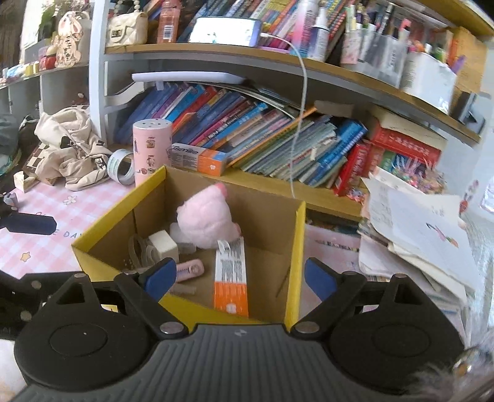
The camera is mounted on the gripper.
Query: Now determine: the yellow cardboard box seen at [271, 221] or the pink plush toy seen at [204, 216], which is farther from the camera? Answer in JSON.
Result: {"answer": "yellow cardboard box"}
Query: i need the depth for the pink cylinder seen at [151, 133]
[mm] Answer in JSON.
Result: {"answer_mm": 407}
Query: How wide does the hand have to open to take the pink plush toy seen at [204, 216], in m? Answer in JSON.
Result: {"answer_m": 0.073}
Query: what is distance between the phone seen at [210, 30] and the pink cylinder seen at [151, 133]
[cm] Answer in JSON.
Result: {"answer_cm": 26.2}
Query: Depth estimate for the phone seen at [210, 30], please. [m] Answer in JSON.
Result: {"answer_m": 0.391}
